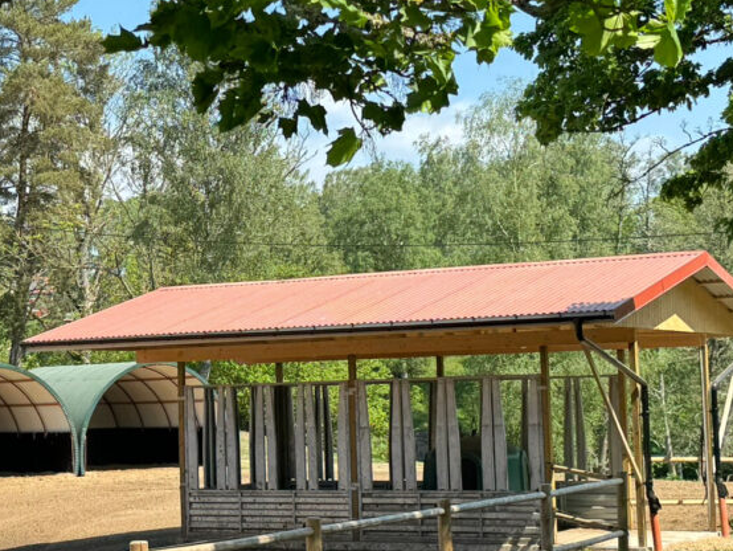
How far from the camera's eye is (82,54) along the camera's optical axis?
55.3 metres

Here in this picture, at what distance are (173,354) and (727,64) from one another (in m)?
9.42

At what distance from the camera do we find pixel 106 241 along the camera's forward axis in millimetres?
54482

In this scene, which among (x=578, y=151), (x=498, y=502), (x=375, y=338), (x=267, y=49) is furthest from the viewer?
(x=578, y=151)

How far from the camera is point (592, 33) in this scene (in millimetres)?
4034

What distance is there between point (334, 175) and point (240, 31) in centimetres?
6314

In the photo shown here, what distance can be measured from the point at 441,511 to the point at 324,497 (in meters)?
7.45

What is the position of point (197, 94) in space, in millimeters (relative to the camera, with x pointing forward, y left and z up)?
(4367, 522, 558)

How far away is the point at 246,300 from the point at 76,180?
34116 mm

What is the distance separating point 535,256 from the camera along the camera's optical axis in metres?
52.1

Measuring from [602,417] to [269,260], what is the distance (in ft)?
91.3

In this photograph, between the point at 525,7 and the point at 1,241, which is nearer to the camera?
the point at 525,7

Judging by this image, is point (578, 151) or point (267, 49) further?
point (578, 151)

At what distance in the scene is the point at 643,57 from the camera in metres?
13.1

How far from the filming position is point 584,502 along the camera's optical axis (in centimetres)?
1889

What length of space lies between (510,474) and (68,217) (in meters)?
38.8

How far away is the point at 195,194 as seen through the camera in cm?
5010

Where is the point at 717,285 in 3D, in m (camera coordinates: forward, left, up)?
(19.36, -4.64, -0.13)

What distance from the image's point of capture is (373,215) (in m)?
56.8

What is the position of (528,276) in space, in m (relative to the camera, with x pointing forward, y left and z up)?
(19.04, -2.12, -0.01)

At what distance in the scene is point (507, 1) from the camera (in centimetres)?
422

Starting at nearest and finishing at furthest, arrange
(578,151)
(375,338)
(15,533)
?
(375,338) < (15,533) < (578,151)

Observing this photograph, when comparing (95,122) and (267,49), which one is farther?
(95,122)
